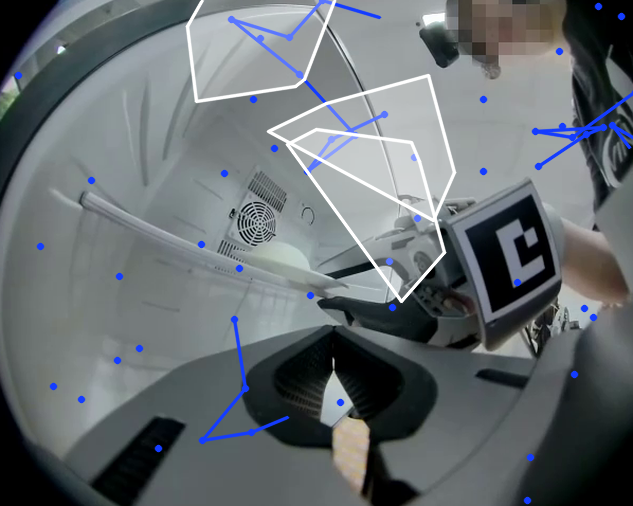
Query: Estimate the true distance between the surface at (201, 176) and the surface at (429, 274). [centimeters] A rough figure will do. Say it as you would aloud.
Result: Twenty-nine centimetres.
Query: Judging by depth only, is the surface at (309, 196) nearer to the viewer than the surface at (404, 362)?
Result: No.
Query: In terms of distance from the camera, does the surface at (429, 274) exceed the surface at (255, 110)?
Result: No.
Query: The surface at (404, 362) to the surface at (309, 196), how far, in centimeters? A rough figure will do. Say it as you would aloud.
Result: Thirty-eight centimetres.
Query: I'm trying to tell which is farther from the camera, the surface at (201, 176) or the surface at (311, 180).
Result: The surface at (311, 180).
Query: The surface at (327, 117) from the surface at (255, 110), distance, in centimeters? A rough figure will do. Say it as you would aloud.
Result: Eleven centimetres.
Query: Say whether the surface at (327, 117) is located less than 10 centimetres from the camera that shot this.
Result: No.
